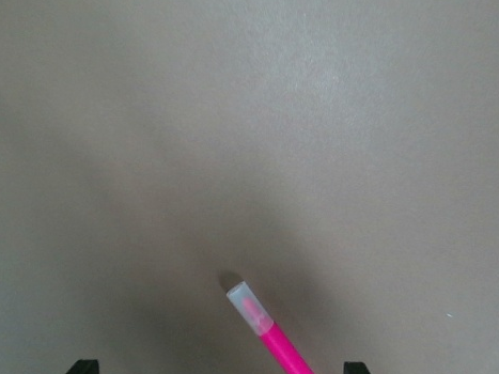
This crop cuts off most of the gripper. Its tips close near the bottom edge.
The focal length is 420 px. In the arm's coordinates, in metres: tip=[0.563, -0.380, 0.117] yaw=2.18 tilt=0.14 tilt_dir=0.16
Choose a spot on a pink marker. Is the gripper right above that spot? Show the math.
Pink marker: at (287, 365)
Spot straight below the gripper: (244, 267)
Offset right in the picture ≈ 0.030 m
Offset up in the picture ≈ -0.069 m
Picture right, in the arm's axes = (cos(yaw), sin(yaw)) = (cos(2.18), sin(2.18)) = (-0.572, 0.820)
Picture up, in the arm's axes = (-sin(yaw), cos(yaw)) = (-0.820, -0.572)
Move = offset right × picture right + offset up × picture up = 0.030 × (-0.572, 0.820) + (-0.069) × (-0.820, -0.572) = (0.039, 0.064) m
Target = tip + move = (0.563, -0.380) + (0.039, 0.064) = (0.602, -0.316) m
Length of the move = √(0.039² + 0.064²) = 0.075 m
Lined up (within 0.02 m)? 0.075 ≥ 0.02, so no
